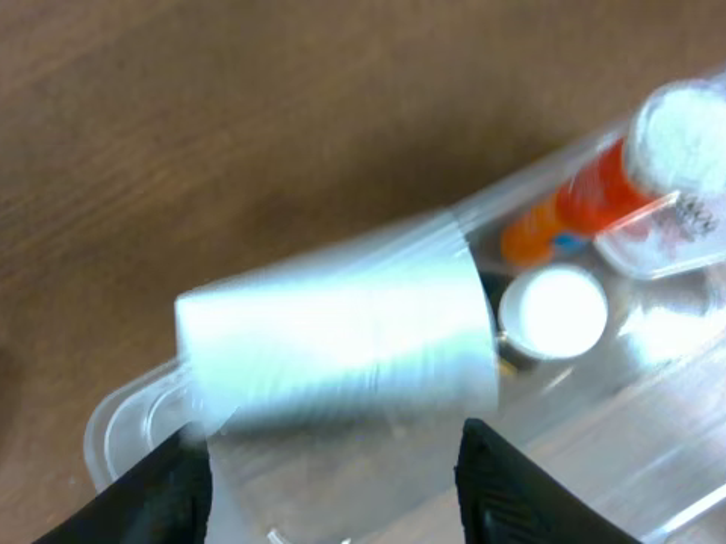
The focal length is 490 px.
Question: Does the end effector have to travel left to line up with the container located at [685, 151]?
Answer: nope

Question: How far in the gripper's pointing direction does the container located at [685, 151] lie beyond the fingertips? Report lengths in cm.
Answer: about 7.3 centimeters

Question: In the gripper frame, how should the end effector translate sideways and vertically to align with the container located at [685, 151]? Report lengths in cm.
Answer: 10.2 centimeters to the right, 4.2 centimeters up

